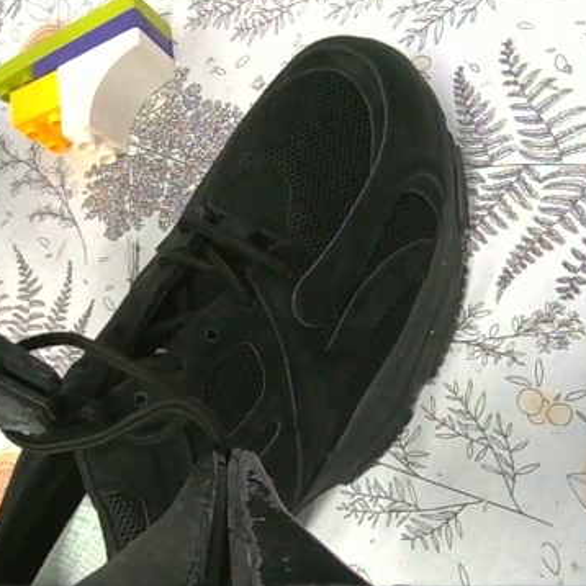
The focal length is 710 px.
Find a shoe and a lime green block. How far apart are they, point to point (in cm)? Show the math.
Shoe: pixel (267, 352), depth ≈ 22.6 cm
Lime green block: pixel (10, 74), depth ≈ 35.9 cm
Offset across the image ≈ 19.2 cm
Depth offset = 35.9 − 22.6 = 13.3 cm
Distance = √(offset across the image² + depth offset²) = √(19.2² + 13.3²) = 23.4 cm
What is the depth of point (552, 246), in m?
0.26
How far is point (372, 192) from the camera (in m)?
0.23
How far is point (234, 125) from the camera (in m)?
0.33
